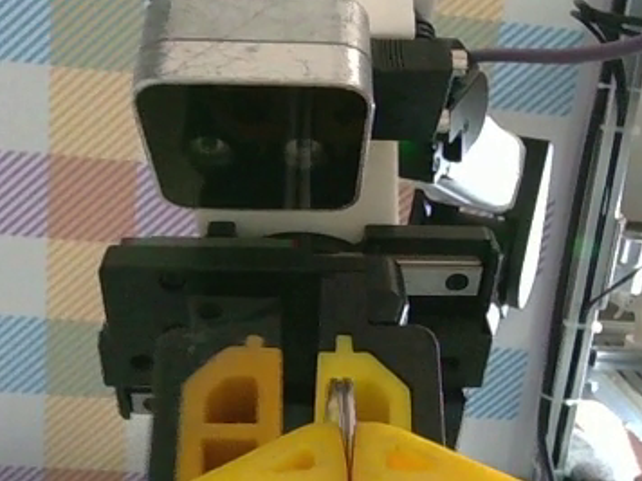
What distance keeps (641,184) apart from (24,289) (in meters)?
3.871

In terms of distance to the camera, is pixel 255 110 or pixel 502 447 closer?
pixel 255 110

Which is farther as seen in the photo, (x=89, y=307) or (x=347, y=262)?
(x=89, y=307)

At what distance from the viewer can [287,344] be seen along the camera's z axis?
16.7 centimetres

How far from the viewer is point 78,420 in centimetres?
79.5

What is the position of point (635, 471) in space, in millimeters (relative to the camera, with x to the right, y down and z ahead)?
(367, 269, 826)

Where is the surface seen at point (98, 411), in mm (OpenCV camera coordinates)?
(-244, 187, 795)

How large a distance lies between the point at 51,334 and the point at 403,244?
66.7 centimetres

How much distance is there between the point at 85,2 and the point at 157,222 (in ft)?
0.743

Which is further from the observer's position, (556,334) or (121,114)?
(556,334)

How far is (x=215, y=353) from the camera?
0.151 m

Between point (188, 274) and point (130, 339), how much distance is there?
0.024m

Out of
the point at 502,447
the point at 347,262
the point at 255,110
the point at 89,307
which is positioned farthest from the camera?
the point at 502,447

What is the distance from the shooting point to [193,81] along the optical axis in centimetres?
11.8

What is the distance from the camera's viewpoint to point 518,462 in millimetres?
828

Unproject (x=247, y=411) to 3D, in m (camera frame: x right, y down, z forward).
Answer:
(-0.015, 0.035, 0.148)

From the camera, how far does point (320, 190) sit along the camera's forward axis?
14.7 centimetres

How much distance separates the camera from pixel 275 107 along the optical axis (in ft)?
0.407

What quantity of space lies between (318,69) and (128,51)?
2.019 ft

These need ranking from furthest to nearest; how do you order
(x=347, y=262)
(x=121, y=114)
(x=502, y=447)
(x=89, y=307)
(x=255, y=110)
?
(x=502, y=447) → (x=89, y=307) → (x=121, y=114) → (x=347, y=262) → (x=255, y=110)

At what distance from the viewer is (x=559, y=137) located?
0.739 metres

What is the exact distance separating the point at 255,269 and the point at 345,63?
6.0cm

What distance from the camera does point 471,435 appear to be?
2.683 feet
